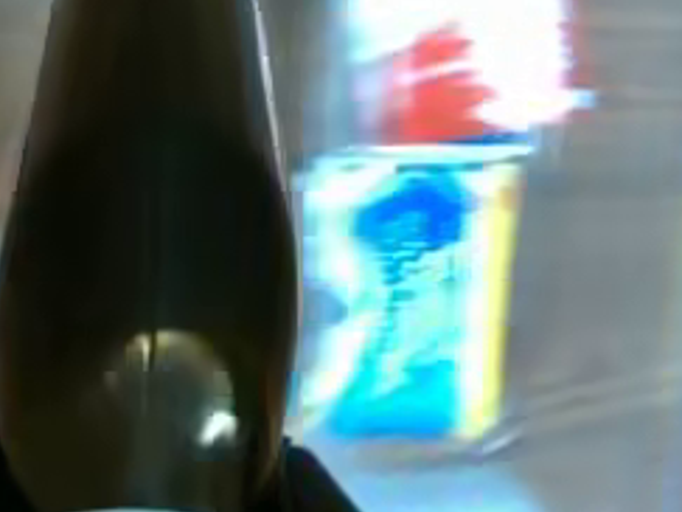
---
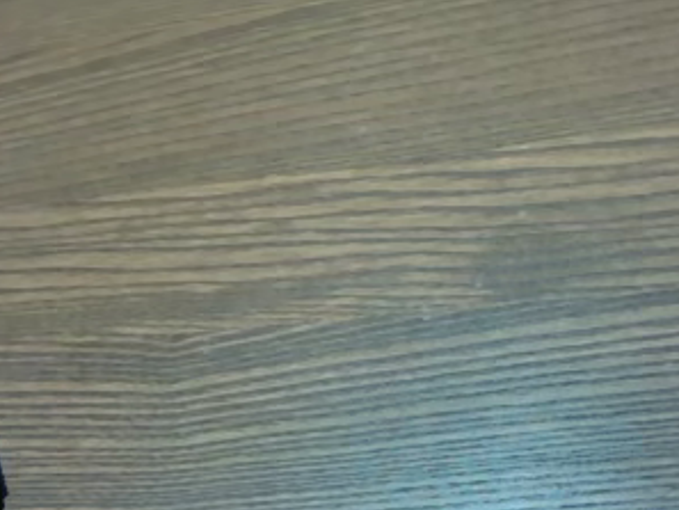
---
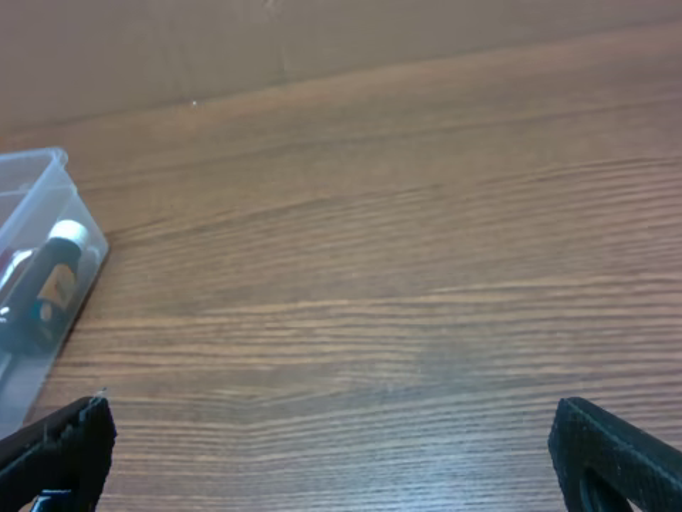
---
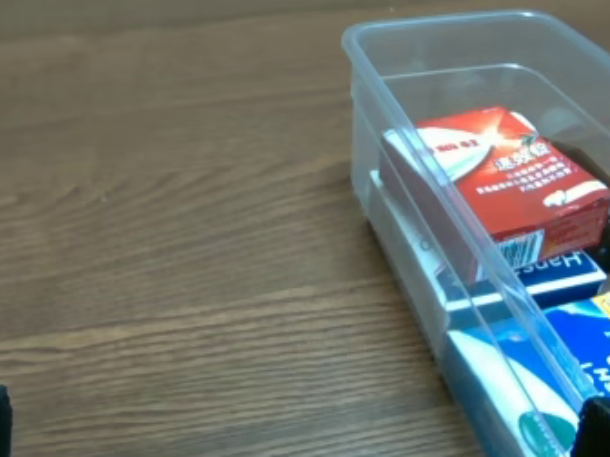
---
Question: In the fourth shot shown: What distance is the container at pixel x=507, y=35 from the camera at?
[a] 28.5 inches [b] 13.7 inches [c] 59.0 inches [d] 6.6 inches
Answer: [b]

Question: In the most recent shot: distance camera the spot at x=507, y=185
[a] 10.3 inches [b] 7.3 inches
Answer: [a]

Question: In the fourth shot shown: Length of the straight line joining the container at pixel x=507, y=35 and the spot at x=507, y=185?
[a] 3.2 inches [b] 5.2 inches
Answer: [b]

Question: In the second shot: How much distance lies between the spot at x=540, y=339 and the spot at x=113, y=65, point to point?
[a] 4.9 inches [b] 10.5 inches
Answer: [b]

